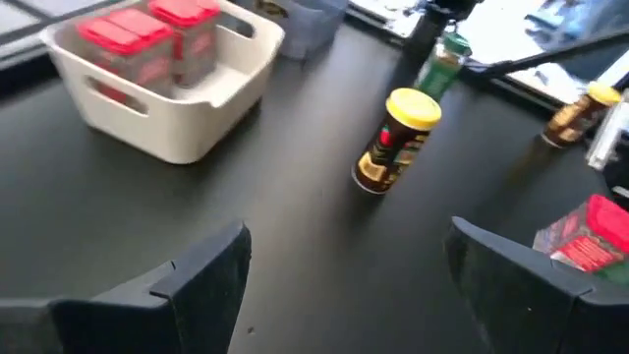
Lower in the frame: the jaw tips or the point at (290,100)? the jaw tips
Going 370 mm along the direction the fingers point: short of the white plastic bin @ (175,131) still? no
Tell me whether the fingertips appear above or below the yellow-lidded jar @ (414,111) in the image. below
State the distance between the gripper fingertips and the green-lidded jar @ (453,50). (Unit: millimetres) 441 mm
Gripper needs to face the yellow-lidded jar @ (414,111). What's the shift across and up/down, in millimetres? right: 76 mm; up: 17 mm
